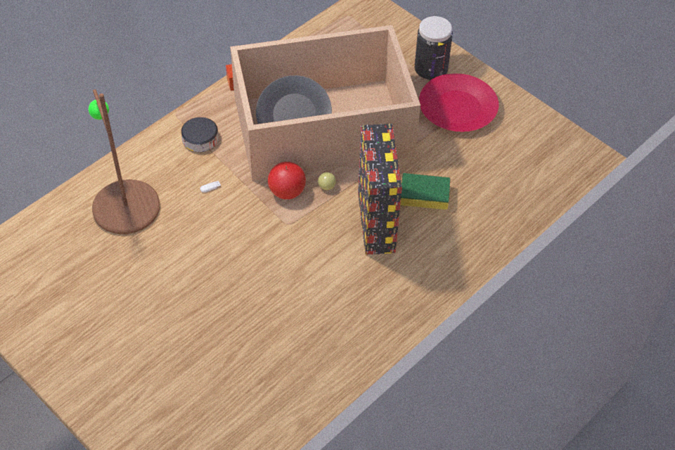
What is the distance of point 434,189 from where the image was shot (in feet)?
8.069

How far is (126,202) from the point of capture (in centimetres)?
243.5

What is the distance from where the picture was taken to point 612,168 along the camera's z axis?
2546 mm

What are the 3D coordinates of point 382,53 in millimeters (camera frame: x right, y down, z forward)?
(106, -407, 2622)

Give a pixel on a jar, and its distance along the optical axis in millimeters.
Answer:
[433,47], 2613 millimeters

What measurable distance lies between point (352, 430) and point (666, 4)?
9.730 ft

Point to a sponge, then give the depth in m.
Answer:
[425, 191], 2.455 m

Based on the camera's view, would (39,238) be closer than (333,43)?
Yes

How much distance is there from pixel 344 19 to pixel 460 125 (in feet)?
1.504

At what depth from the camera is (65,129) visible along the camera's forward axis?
3656 mm

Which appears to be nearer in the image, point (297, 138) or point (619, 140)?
point (297, 138)

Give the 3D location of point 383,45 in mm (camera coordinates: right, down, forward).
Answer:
(108, -422, 2602)

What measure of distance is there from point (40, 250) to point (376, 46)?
2.946ft

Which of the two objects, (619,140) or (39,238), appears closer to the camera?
(39,238)

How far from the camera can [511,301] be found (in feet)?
5.866

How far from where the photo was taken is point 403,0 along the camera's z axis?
4060 mm

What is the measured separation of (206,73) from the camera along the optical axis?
3.819 meters

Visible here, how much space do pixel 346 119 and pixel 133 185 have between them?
50.2cm

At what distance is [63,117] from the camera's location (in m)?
3.686
